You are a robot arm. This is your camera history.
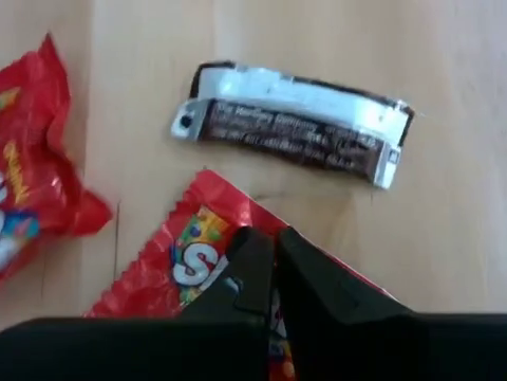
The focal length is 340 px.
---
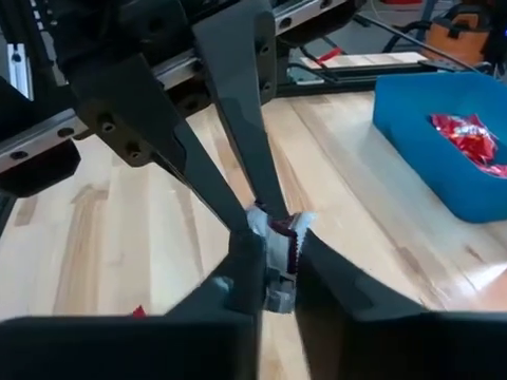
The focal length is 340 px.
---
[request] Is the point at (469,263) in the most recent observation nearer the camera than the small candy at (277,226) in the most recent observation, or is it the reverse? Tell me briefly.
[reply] The small candy at (277,226) in the most recent observation, I think.
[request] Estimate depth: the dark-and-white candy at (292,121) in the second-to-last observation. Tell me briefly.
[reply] That's 10.9 cm.
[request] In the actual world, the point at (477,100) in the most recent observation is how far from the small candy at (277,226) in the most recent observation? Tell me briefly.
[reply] Around 57.5 cm.
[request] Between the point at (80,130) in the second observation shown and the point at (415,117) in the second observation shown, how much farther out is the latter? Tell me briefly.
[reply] Looks like 28.2 cm.
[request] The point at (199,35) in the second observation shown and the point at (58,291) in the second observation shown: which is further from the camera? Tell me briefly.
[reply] Probably the point at (58,291) in the second observation shown.
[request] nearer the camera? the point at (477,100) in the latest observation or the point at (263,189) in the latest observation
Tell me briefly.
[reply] The point at (263,189) in the latest observation is closer.
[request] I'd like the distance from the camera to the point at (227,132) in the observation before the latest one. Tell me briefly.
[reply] Estimated at 11.0 cm.
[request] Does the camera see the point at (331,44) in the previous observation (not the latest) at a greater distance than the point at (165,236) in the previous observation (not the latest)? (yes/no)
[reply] yes
